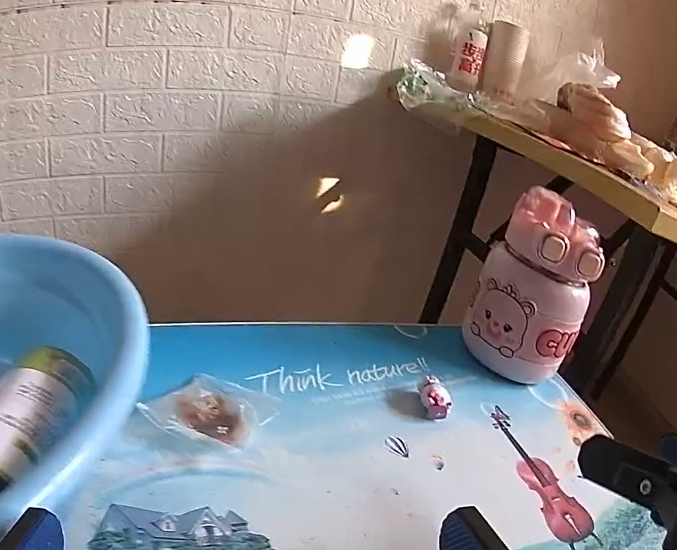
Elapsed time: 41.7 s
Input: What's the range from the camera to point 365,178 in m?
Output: 0.922 m.
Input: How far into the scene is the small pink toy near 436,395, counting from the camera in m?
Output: 0.322 m.
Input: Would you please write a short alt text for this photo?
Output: A pink cartoon bottle, a small pink and white toy and a blue basin sit on a printed tabletop near a white brick-patterned wall.
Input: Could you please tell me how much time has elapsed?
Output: The elapsed time is 41.7 s.
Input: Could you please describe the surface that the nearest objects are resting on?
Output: They are resting on a blue and white tabletop printed with pictures such as a house, hot-air balloons and a violin-like instrument.
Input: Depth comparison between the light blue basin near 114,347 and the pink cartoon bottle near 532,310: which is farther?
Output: The pink cartoon bottle.
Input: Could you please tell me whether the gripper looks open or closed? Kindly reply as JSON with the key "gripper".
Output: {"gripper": "open"}
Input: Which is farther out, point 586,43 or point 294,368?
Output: Point 586,43.
